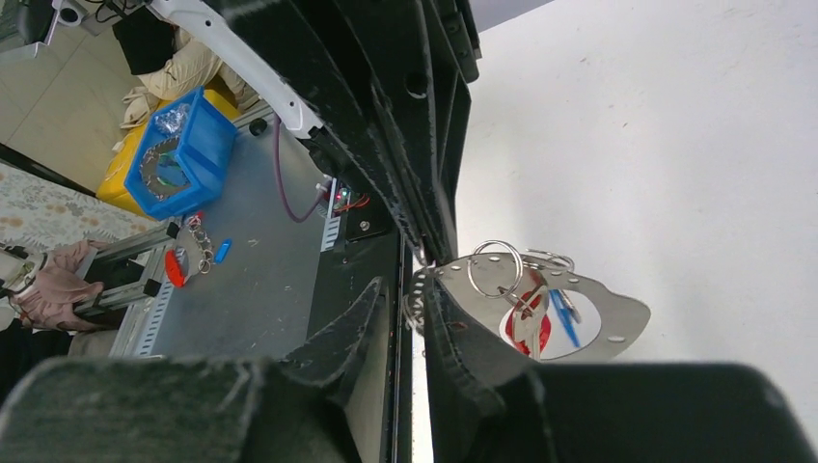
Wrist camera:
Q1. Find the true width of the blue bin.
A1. approximately 9.6 inches

